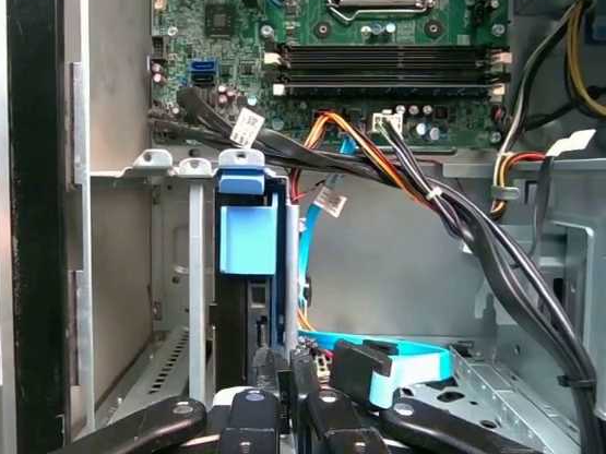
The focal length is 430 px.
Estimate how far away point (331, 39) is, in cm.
29.6
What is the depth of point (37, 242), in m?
0.152
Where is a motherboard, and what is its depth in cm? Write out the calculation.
Location: (371, 27)
Edges: (153, 41), (508, 41)
Apparent size = 508 - 153 = 355 px
Actual size ≈ 24.2 cm
Depth = focal length * actual size / apparent size = 430 * 24.2 / 355 = 29.3 cm
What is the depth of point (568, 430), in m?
0.219
